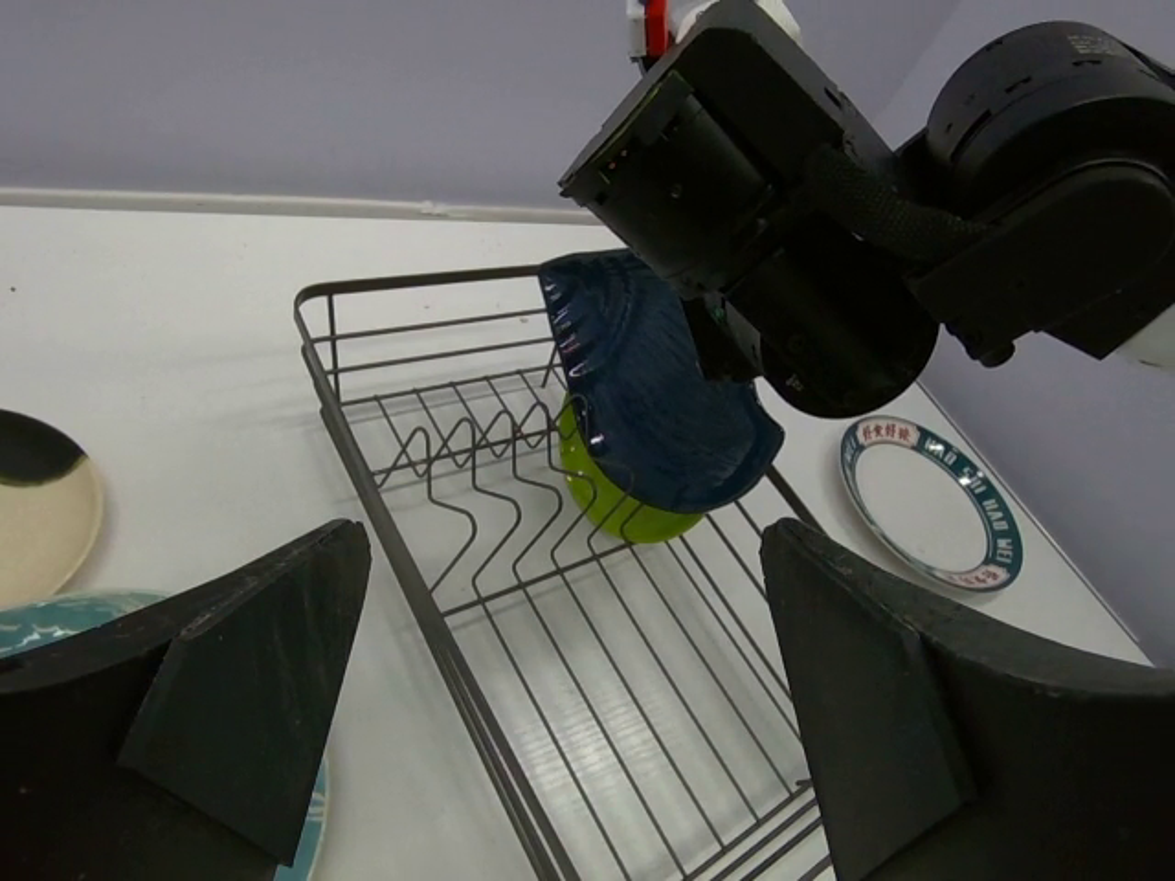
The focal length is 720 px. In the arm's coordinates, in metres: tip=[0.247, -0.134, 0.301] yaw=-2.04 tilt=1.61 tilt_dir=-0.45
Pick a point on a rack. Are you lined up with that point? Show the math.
Rack: pixel (614, 670)
Spot straight below the gripper: (381, 848)
Offset right in the picture ≈ 0.124 m
Offset up in the picture ≈ 0.111 m
Picture right, in the arm's axes = (cos(yaw), sin(yaw)) = (cos(-2.04), sin(-2.04)) = (-0.452, -0.892)
Picture up, in the arm's axes = (-sin(yaw), cos(yaw)) = (0.892, -0.452)
Move = offset right × picture right + offset up × picture up = 0.124 × (-0.452, -0.892) + 0.111 × (0.892, -0.452) = (0.043, -0.161) m
Target = tip + move = (0.247, -0.134) + (0.043, -0.161) = (0.290, -0.295) m
Length of the move = √(0.043² + (-0.161)²) = 0.167 m
Lined up (within 0.02 m)? 0.167 ≥ 0.02, so no
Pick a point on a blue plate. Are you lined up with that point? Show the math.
Blue plate: pixel (687, 441)
Spot straight below the gripper: (381, 848)
Offset right in the picture ≈ 0.121 m
Offset up in the picture ≈ 0.195 m
Picture right, in the arm's axes = (cos(yaw), sin(yaw)) = (cos(-2.04), sin(-2.04)) = (-0.452, -0.892)
Picture up, in the arm's axes = (-sin(yaw), cos(yaw)) = (0.892, -0.452)
Move = offset right × picture right + offset up × picture up = 0.121 × (-0.452, -0.892) + 0.195 × (0.892, -0.452) = (0.119, -0.196) m
Target = tip + move = (0.247, -0.134) + (0.119, -0.196) = (0.366, -0.330) m
Length of the move = √(0.119² + (-0.196)²) = 0.229 m
Lined up (within 0.02 m)? 0.229 ≥ 0.02, so no
